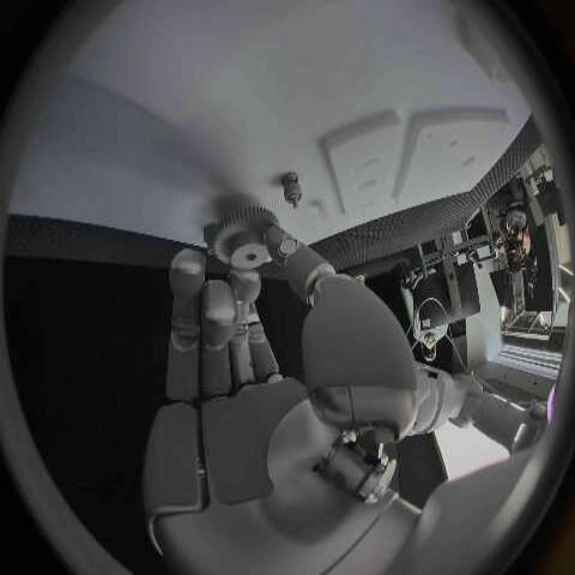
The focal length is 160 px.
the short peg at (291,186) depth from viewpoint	10.7 centimeters
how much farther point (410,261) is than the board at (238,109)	104.2 centimeters
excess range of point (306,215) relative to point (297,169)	6.5 centimeters
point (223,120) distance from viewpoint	6.0 centimeters
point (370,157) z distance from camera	9.1 centimeters
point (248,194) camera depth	12.1 centimeters
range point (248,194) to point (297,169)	4.2 centimeters
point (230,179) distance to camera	10.0 centimeters
